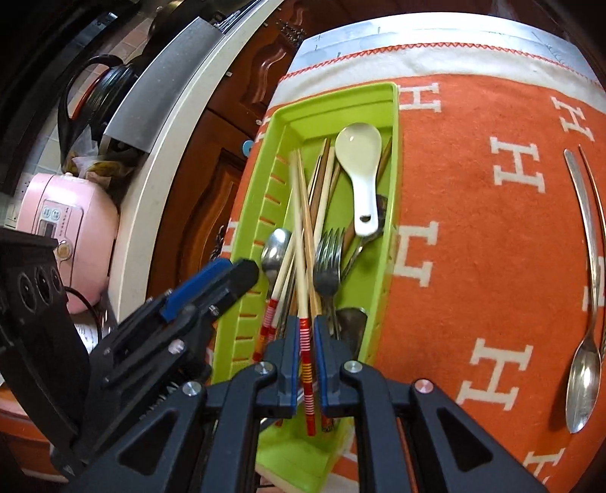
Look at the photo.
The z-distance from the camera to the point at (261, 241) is 19.3cm.
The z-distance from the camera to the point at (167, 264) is 29.3cm.
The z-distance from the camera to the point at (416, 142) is 15.4cm.
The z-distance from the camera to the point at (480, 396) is 9.7cm.
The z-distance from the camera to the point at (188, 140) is 28.3cm.
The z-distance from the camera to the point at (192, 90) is 24.9cm.
